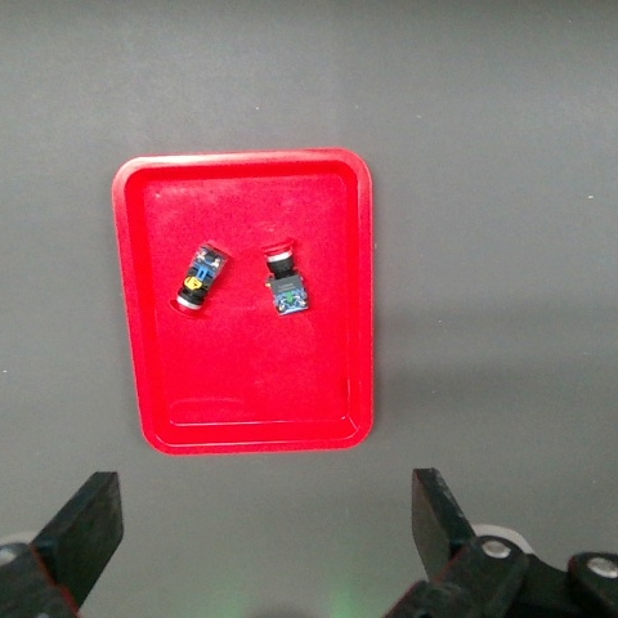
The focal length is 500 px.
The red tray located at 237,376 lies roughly 42.4 centimeters from the fingertips.
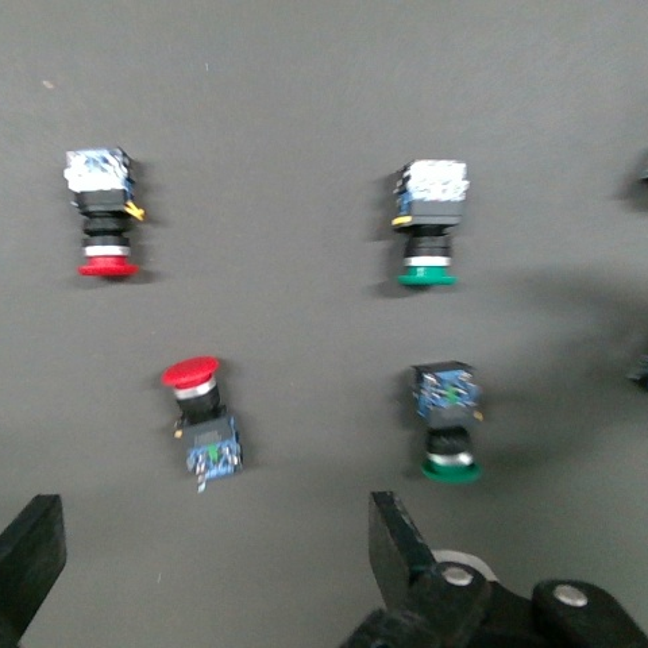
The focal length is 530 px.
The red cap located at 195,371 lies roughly 17.9 centimeters from the fingertips.
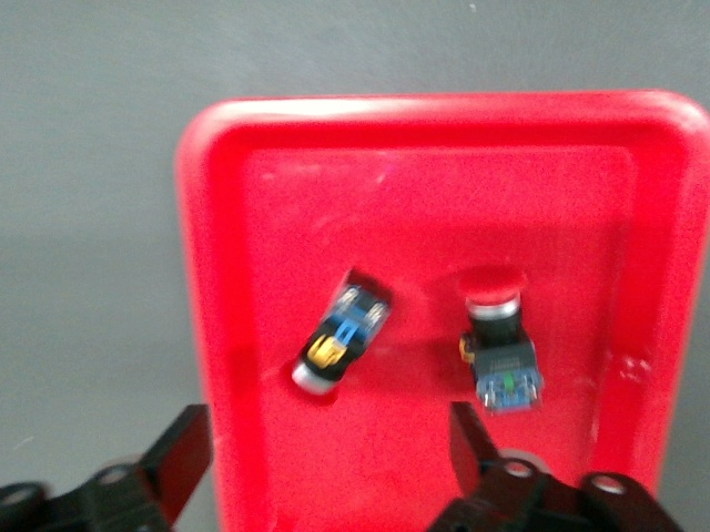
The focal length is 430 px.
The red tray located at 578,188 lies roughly 18.3 centimeters from the fingertips.
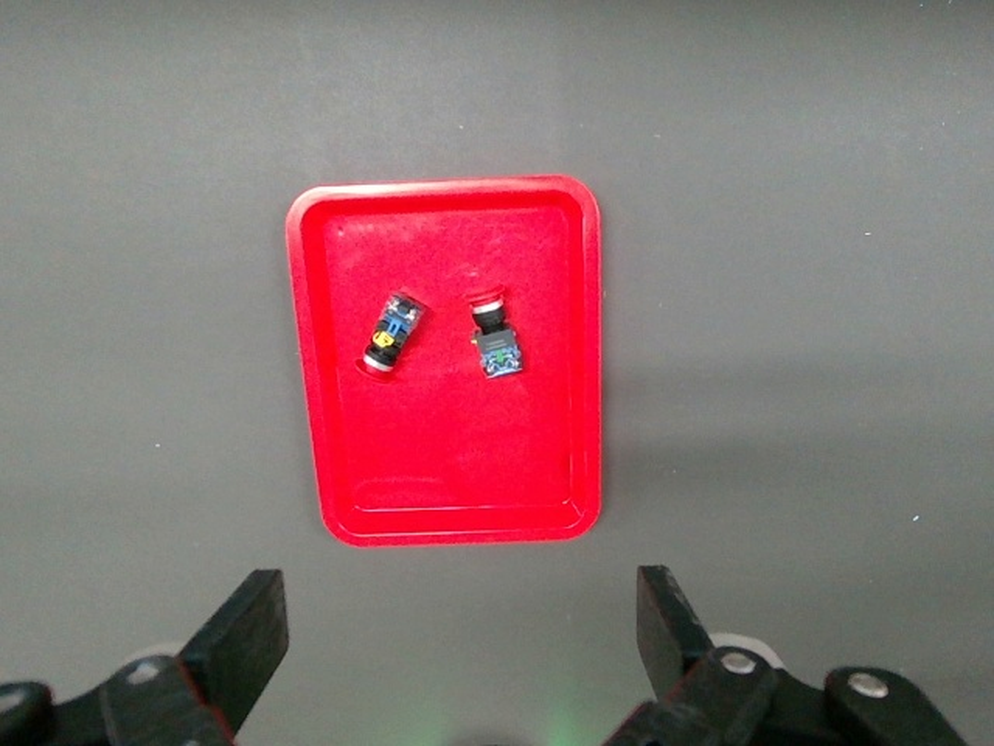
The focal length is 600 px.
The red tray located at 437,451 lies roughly 42.1 centimeters from the fingertips.
